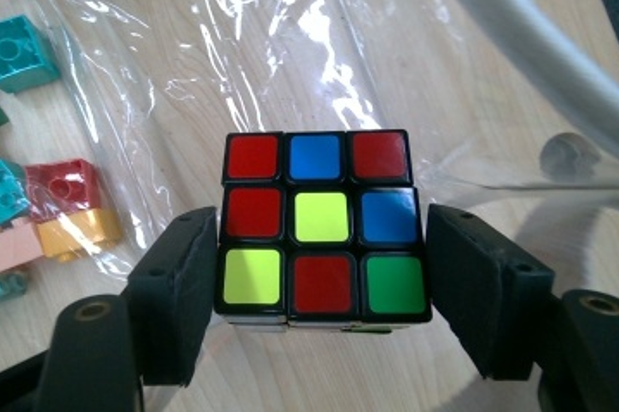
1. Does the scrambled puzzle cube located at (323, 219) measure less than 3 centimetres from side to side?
no
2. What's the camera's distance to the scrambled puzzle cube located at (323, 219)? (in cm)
10.1 centimetres
